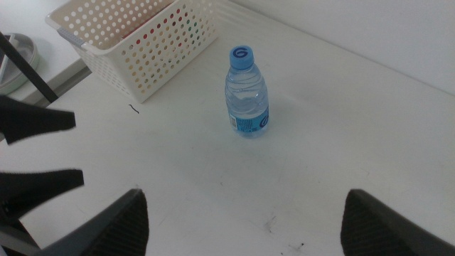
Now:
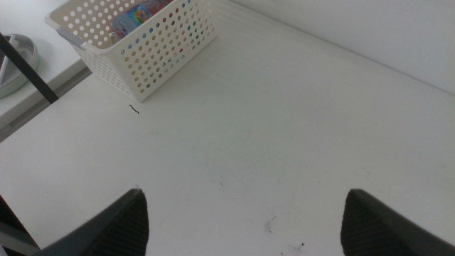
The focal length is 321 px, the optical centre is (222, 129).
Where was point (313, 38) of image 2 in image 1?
[313, 40]
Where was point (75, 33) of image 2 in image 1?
[76, 33]
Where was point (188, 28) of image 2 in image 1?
[189, 28]
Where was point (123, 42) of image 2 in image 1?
[124, 43]
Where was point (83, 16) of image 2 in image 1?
[84, 16]
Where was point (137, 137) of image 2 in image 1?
[137, 137]
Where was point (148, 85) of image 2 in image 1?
[148, 86]
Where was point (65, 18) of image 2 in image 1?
[66, 18]
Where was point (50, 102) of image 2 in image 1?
[49, 101]
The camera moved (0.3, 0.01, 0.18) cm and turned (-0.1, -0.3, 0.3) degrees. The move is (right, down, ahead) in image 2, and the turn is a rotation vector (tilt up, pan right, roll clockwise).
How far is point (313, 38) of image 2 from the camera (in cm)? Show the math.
Same point in image 1: (313, 40)
Lens distortion: small
Without the rotation = (313, 40) rotated by (0.1, 0.3, -0.3) degrees = (314, 39)
Disparity in x = 314 − 313 = 1 px, too small to triangulate
Depth ≈ 65.4 cm
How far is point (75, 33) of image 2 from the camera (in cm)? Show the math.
Same point in image 1: (76, 33)
Lens distortion: small
Without the rotation = (76, 33) rotated by (0.1, 0.3, -0.3) degrees = (77, 33)
Disparity in x = 77 − 75 = 2 px, too small to triangulate
Depth ≈ 61.4 cm
